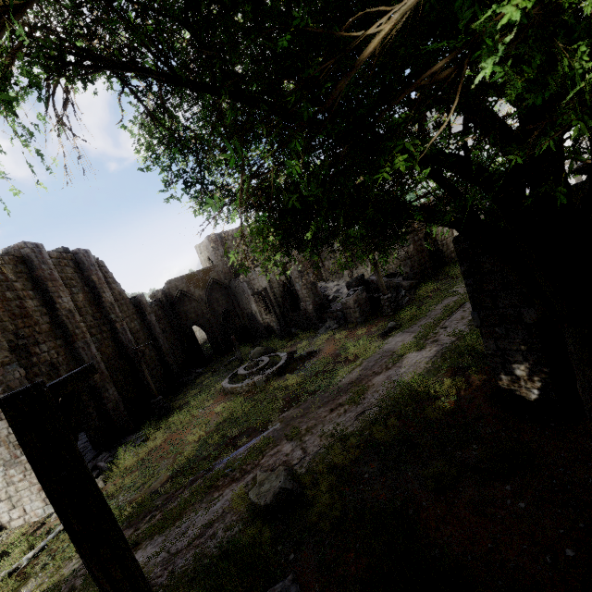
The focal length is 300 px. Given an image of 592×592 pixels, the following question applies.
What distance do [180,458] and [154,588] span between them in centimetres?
532

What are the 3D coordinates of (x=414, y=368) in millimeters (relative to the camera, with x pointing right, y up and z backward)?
(4467, -2729, -11125)

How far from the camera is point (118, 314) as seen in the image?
21703 millimetres

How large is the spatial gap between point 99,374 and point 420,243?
2432 centimetres

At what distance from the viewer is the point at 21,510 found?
41.0ft

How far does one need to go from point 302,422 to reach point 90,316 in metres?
16.3

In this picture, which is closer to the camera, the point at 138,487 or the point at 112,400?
the point at 138,487

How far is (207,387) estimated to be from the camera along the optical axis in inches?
830

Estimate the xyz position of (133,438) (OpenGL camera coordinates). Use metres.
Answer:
(-8.79, -7.74, -16.03)

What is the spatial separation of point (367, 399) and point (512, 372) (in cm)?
466

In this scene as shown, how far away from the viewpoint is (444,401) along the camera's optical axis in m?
8.84

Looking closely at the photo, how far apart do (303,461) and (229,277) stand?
29.3m

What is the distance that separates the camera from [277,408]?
12.5 meters

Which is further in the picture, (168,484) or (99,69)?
(168,484)

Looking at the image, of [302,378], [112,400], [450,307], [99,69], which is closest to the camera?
[99,69]

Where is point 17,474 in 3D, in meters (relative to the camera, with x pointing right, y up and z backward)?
(-11.37, -7.30, -12.07)

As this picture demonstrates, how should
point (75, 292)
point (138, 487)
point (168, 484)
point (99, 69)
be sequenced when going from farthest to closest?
point (75, 292)
point (138, 487)
point (168, 484)
point (99, 69)

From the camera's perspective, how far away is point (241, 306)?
3528cm

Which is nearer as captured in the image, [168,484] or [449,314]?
[168,484]

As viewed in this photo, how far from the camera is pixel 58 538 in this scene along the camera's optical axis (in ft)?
33.8

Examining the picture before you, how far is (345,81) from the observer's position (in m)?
1.13

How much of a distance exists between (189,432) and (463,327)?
1348cm

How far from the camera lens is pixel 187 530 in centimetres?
798
